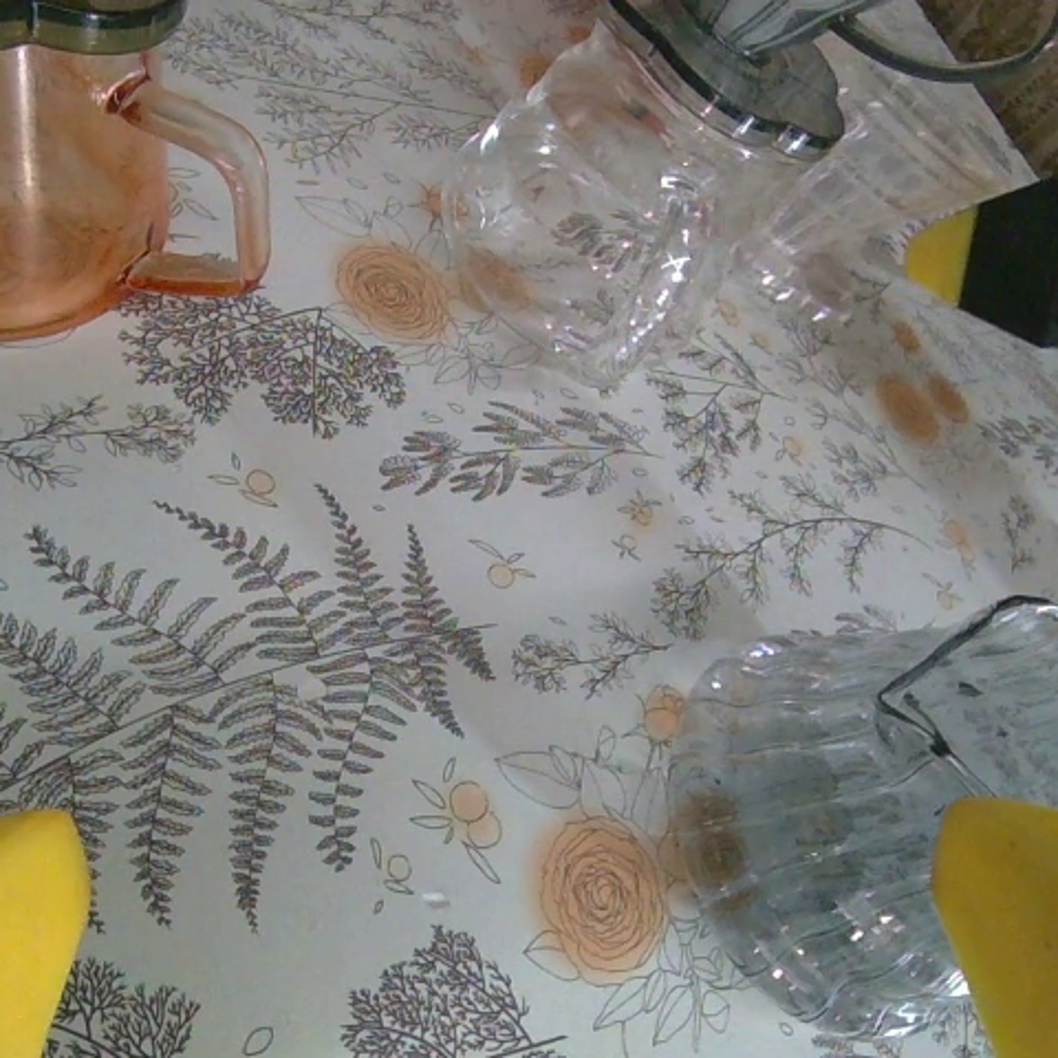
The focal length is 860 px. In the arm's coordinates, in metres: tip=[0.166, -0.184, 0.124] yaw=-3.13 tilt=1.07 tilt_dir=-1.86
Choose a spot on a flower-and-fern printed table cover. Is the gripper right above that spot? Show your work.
Flower-and-fern printed table cover: at (276, 583)
Where the gripper would land: (252, 941)
Offset right in the picture ≈ -0.005 m (measured parallel to the ground, though from here the point appears right of the landing spot)
Offset up in the picture ≈ 0.084 m
Picture right, in the arm's axes = (cos(yaw), sin(yaw)) = (cos(-3.13), sin(-3.13)) = (-1.000, -0.012)
Picture up, in the arm's axes = (-sin(yaw), cos(yaw)) = (0.012, -1.000)
Move = offset right × picture right + offset up × picture up = -0.005 × (-1.000, -0.012) + 0.084 × (0.012, -1.000) = (0.006, -0.084) m
New position = tip + move = (0.166, -0.184) + (0.006, -0.084) = (0.172, -0.268) m
Length of the move = √(0.006² + (-0.084)²) = 0.084 m
Lined up (within 0.02 m)? 0.084 ≥ 0.02, so no
